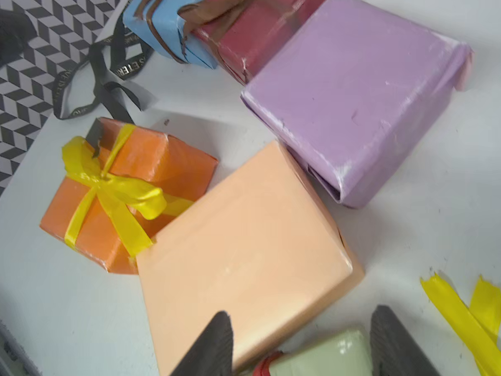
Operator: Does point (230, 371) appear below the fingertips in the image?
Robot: Yep.
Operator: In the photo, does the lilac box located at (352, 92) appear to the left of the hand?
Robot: nope
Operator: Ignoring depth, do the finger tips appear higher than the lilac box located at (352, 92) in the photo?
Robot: Nope.
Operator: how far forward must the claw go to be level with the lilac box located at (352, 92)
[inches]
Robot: Approx. 6.1 in.
